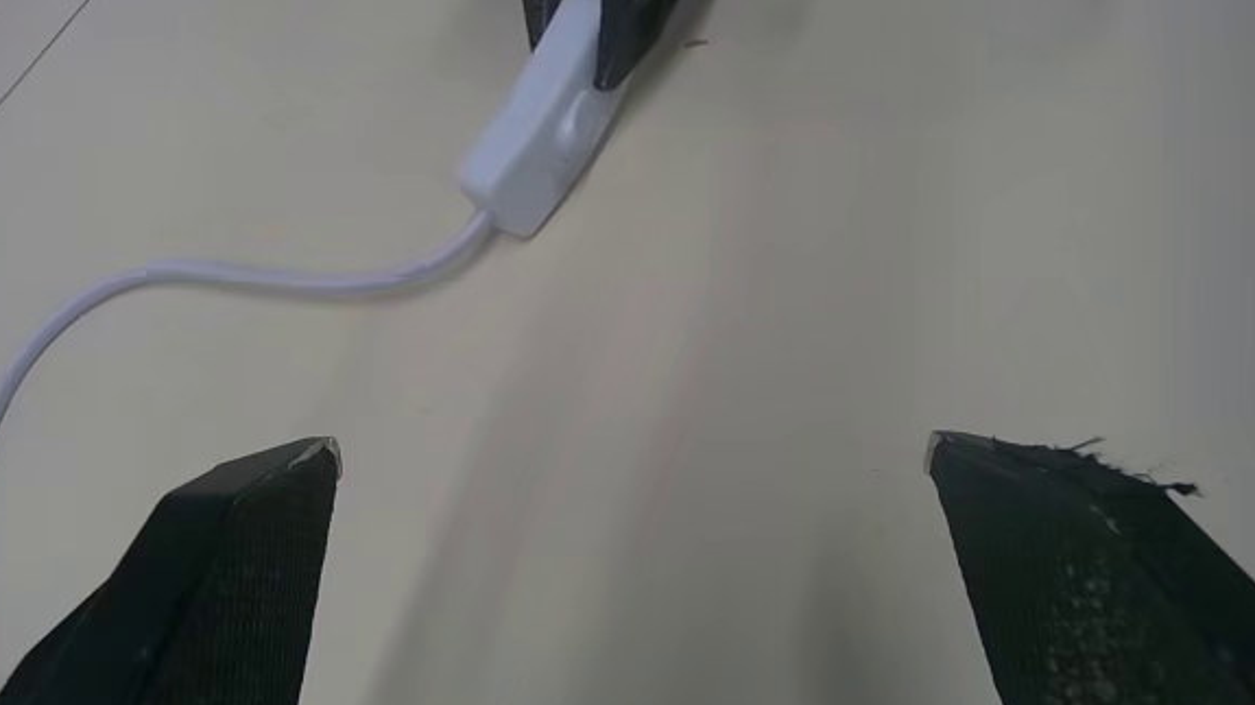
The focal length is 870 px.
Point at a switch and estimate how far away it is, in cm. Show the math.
Pixel: (542, 142)
Opposite edges: (490, 219), (597, 44)
Apparent span = sqrt((597 - 490)**2 + (219 - 44)**2) = 205 px
Real span ~ 4.8 cm
Depth = focal length * real span / apparent span = 870 * 4.8 / 205 = 20.4 cm
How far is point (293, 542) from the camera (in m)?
0.088
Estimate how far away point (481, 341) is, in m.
0.208
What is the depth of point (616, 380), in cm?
19.4
